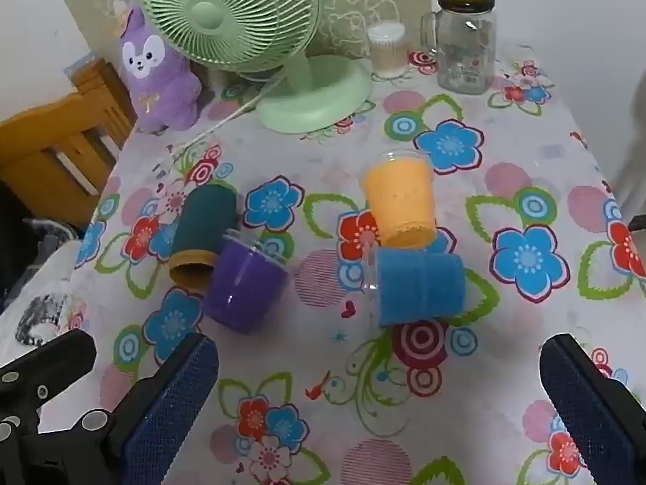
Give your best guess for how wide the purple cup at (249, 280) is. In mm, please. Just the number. 65
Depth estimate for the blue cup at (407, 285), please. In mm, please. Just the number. 301
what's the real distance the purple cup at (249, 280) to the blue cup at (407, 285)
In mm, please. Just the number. 140
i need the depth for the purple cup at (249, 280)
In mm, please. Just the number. 330
